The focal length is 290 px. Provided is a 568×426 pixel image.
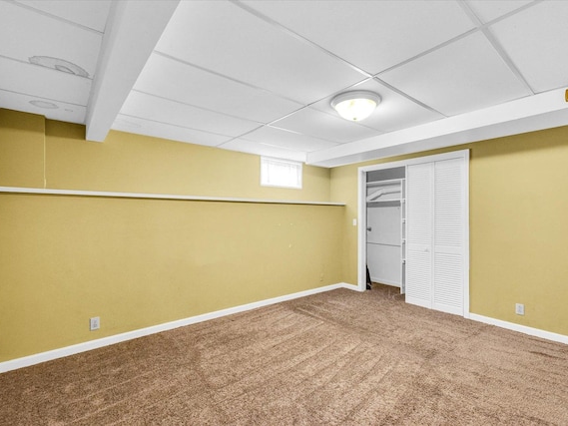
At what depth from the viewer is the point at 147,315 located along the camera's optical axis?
11.1ft

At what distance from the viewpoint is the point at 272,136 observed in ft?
12.6

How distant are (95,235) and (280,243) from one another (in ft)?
8.09

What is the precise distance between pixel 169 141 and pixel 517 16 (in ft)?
12.1

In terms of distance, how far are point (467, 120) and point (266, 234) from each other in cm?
299

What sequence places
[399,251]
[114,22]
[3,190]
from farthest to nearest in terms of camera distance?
[399,251]
[3,190]
[114,22]

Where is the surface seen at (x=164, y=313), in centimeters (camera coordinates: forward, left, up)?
(350, 142, -120)

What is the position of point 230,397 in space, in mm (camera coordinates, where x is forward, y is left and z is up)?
(2210, 405, -1404)

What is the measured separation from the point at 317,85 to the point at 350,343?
2619mm

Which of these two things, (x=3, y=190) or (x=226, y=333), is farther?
(x=226, y=333)

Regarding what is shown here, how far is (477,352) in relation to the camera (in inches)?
111

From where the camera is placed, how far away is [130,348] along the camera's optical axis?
3.03m

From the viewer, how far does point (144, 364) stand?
8.91ft

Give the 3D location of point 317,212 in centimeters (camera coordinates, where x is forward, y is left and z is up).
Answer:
(517, -62, 2)

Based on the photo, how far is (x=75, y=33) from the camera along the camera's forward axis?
1737 mm

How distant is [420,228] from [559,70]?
2.59 meters

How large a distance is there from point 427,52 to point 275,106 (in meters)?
1.42

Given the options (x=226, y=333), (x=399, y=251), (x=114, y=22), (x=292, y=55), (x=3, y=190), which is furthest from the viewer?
(x=399, y=251)

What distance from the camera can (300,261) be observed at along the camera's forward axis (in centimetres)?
492

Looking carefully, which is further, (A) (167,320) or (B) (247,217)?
(B) (247,217)

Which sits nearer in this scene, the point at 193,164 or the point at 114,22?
the point at 114,22

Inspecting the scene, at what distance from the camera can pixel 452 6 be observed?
4.85ft

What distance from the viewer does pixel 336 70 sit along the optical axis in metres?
2.15
